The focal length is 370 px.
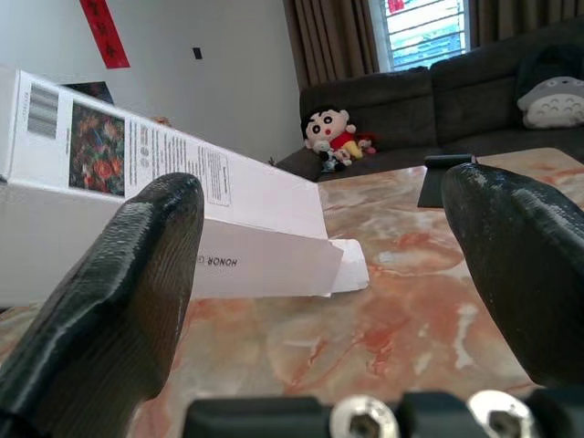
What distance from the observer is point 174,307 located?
0.077m

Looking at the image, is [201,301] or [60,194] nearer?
[60,194]

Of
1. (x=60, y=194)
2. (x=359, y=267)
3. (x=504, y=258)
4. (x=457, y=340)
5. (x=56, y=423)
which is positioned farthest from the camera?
(x=359, y=267)

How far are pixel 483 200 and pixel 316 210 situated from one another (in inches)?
11.33

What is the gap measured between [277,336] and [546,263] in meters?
0.317

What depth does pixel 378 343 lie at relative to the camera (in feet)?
1.021

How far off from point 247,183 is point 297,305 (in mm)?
161

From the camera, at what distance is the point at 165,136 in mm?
248

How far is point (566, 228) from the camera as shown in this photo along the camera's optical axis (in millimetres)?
61

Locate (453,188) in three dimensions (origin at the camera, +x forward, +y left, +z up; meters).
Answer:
(0.094, -0.043, 0.007)

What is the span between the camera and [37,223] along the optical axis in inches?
6.94

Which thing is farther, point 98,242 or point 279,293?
point 279,293

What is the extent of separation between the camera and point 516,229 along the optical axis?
0.069 metres

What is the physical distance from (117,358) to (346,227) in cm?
51.8

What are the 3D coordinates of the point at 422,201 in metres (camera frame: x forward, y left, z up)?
(0.566, -0.210, 0.021)

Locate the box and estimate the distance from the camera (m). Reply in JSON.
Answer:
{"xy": [235, 246], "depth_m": 0.275}

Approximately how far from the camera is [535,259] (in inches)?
2.56

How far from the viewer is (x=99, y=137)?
20.5 cm
